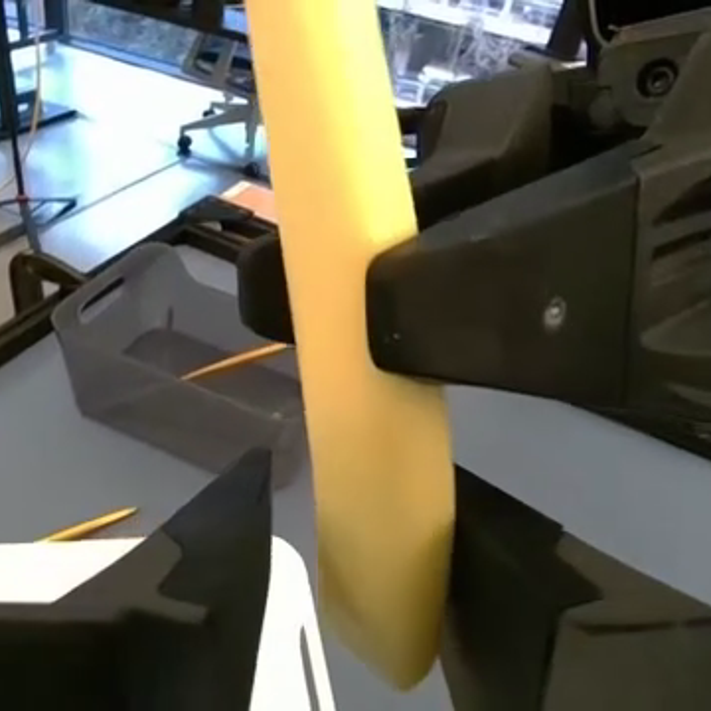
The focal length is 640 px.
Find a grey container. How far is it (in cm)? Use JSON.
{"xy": [145, 324], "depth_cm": 54.9}
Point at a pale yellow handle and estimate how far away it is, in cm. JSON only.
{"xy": [378, 427], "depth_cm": 7.8}
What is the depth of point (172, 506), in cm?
42.5
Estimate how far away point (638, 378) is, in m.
0.076
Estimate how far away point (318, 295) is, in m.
0.076
